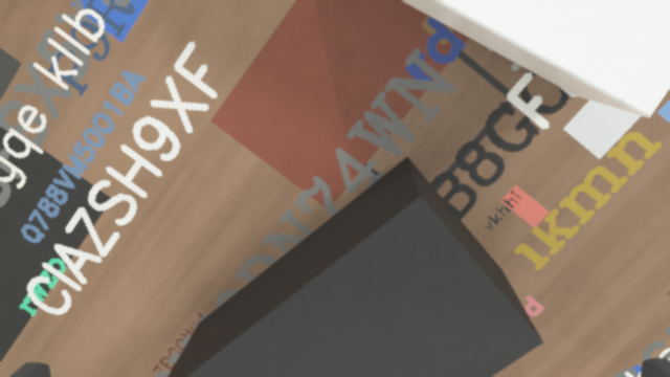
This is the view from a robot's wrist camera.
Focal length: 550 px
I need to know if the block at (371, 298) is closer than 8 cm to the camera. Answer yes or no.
No.
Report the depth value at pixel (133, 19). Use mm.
142
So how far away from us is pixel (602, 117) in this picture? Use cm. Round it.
14
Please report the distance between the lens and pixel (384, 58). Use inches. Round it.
6
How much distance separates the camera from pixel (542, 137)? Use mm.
144
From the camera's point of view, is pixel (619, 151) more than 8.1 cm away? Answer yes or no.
Yes.
